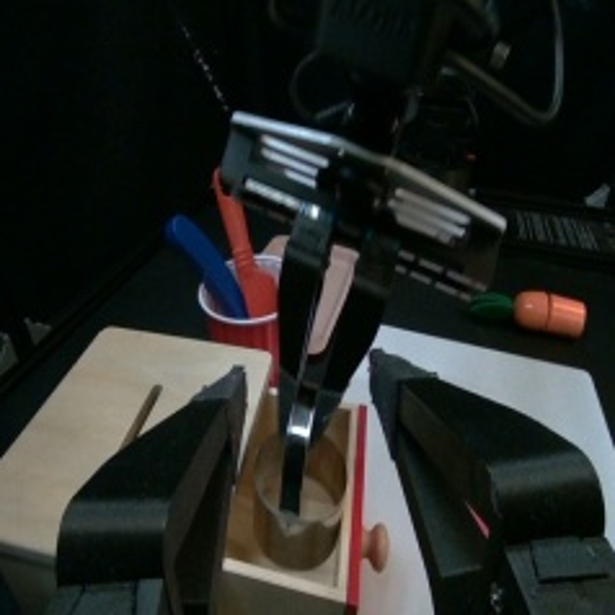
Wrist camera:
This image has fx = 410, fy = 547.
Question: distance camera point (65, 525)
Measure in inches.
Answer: 2.7 inches from the camera.

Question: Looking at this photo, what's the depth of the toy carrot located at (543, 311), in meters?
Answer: Its depth is about 0.484 meters.

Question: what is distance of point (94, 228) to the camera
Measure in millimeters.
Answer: 576 millimeters, roughly.

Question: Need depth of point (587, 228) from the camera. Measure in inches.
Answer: 26.3 inches from the camera.

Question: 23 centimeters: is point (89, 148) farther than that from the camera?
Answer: yes

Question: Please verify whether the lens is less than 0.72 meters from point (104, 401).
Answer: yes

